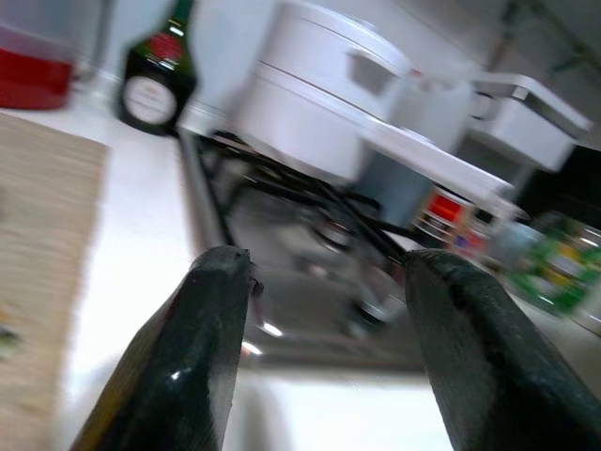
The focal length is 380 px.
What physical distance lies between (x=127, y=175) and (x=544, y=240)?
0.55 metres

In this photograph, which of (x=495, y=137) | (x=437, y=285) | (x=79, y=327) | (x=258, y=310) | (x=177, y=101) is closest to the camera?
(x=437, y=285)

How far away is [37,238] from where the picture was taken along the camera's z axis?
19.3 centimetres

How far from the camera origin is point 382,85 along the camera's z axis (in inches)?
16.60

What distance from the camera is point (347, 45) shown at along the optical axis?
39.8 cm

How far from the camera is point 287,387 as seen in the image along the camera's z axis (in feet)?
0.58

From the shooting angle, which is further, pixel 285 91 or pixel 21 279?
pixel 285 91

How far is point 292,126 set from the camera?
42.2 cm

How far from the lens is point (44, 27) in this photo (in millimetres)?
351

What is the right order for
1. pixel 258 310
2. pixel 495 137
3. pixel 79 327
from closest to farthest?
pixel 79 327
pixel 258 310
pixel 495 137

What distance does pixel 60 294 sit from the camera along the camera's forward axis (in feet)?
0.54

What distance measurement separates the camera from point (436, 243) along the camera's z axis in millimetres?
580

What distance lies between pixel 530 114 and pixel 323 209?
0.54 metres

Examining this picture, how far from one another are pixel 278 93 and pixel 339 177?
120mm

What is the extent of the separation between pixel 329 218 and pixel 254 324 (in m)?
0.19

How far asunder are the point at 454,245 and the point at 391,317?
0.37 m

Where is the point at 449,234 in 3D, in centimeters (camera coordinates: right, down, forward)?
(22.0, 2.1, 57.3)

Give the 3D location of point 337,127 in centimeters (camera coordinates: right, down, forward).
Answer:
(3.8, -10.4, 42.5)

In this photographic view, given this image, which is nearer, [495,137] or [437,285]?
[437,285]

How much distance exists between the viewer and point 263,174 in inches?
17.74

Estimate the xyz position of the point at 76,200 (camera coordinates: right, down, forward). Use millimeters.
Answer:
(-150, -13, 249)

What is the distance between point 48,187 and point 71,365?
0.517ft

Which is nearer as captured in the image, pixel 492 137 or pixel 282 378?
pixel 282 378
